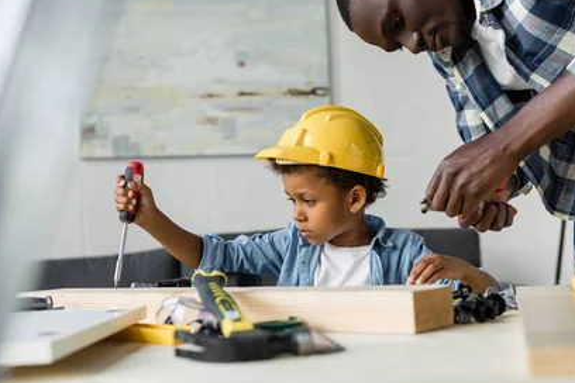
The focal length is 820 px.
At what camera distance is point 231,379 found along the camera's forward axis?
54cm

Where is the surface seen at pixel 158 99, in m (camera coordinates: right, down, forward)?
(-0.52, -0.38, 3.35)

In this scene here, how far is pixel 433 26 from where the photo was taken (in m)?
1.28

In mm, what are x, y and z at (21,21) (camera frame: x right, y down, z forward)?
(-99, -64, 310)

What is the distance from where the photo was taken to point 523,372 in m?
0.51

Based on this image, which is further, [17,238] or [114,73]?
[114,73]

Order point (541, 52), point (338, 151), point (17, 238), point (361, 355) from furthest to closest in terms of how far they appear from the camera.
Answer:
point (338, 151) → point (541, 52) → point (361, 355) → point (17, 238)

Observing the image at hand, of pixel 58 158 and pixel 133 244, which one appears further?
pixel 133 244

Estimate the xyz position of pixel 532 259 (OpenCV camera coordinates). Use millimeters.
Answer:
(1061, 297, 3505)

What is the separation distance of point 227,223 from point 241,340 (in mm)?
2778

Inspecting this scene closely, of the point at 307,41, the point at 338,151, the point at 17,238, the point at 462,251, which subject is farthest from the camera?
the point at 307,41

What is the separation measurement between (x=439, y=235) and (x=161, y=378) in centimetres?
246

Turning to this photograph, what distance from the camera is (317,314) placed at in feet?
2.59

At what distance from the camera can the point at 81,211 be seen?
3286 millimetres

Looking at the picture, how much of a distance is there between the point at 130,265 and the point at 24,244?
8.42ft

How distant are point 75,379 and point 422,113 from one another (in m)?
3.07

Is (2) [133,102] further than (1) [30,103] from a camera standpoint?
Yes

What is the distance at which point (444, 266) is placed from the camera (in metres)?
1.36

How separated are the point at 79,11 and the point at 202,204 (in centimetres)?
306

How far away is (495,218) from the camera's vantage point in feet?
4.61

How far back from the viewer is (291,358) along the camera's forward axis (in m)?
0.62

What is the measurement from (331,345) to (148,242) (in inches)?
109

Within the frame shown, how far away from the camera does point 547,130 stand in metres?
0.93
